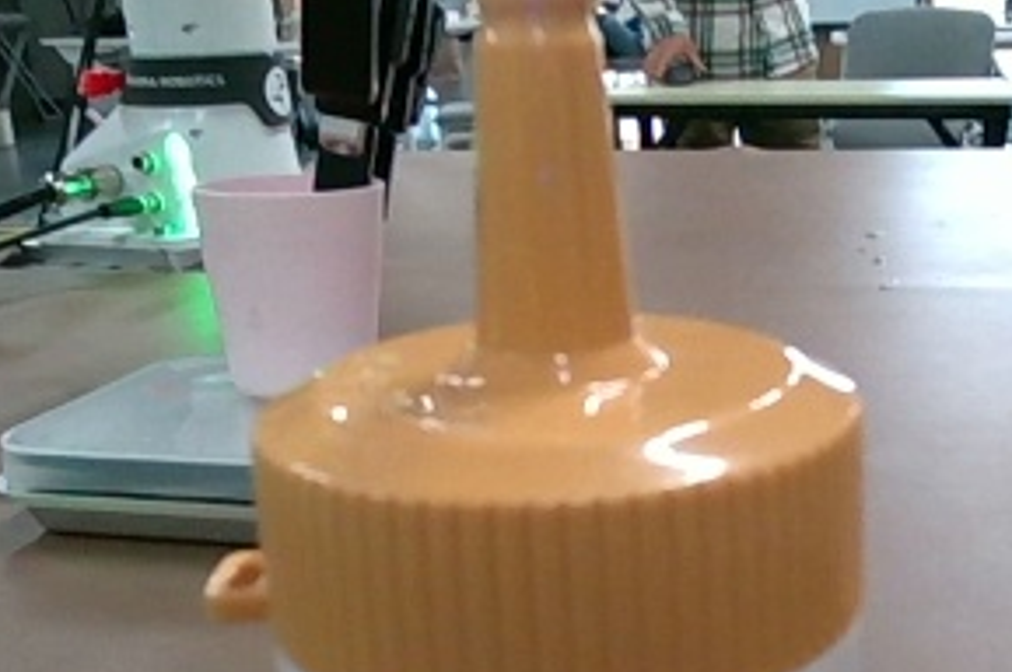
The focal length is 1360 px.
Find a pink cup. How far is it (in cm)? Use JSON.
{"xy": [288, 250], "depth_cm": 51.4}
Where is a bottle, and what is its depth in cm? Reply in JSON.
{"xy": [555, 575], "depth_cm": 9.7}
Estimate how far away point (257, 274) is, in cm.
51.8
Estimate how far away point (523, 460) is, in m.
0.098
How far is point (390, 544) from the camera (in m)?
0.099
